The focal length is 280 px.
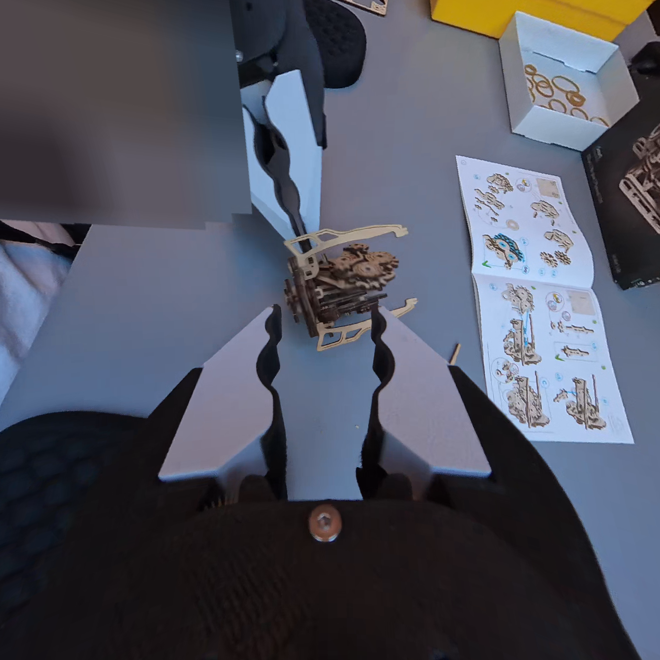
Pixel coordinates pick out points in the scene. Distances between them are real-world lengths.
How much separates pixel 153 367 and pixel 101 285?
0.077 meters

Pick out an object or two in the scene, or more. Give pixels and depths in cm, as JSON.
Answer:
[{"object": "open instruction booklet", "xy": [535, 303], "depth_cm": 27.4}, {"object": "model", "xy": [343, 278], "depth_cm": 18.6}, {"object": "black product box", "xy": [628, 199], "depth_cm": 30.2}]

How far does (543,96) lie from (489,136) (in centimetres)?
14.1

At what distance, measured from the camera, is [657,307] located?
307mm

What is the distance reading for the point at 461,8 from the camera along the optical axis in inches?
14.85

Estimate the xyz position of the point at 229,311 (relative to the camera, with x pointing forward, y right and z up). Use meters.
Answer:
(0.222, -0.080, 0.015)

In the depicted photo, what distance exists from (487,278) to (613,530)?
23.1cm

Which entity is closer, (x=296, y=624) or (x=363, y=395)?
(x=296, y=624)

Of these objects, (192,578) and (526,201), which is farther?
(526,201)

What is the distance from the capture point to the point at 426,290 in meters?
0.261

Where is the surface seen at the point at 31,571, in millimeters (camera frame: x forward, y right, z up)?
(144, -155, -125)

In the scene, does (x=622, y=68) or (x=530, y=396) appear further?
(x=622, y=68)

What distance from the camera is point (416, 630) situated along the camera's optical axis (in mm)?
39

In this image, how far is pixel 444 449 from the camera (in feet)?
0.219

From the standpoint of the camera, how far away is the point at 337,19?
324mm

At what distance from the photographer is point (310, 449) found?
0.203 m

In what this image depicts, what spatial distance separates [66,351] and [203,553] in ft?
0.721

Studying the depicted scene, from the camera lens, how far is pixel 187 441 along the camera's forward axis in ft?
0.226
